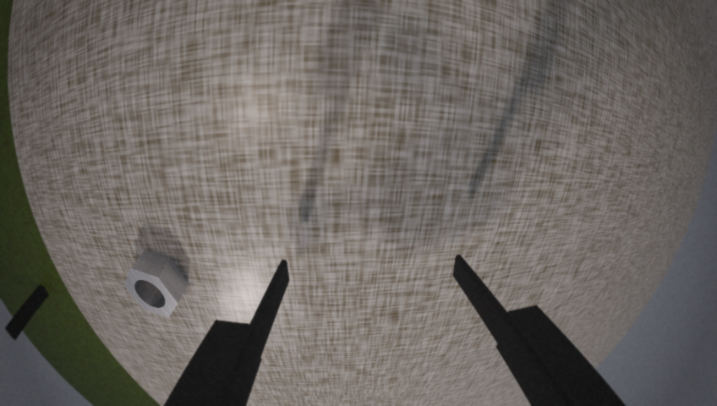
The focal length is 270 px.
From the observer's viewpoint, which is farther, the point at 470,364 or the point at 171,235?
the point at 470,364

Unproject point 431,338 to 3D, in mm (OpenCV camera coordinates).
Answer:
(63, 117, 208)

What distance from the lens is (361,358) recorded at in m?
0.208

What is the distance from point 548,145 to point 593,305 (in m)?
0.290

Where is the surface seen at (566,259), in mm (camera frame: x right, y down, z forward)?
(191, 52, 194)

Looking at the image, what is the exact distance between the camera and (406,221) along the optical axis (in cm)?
15.3

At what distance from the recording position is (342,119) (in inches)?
4.89

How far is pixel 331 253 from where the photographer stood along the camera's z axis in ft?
0.512

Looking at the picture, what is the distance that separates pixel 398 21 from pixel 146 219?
0.180 metres

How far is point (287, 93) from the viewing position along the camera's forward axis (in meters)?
0.116

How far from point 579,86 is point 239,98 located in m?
0.207

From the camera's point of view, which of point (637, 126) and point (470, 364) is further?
point (470, 364)

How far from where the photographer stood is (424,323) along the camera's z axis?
0.644 ft

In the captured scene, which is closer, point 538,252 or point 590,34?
point 590,34

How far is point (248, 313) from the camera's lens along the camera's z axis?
0.171 m

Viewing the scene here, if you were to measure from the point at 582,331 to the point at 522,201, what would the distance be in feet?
1.123

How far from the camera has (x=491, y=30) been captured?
4.33 inches
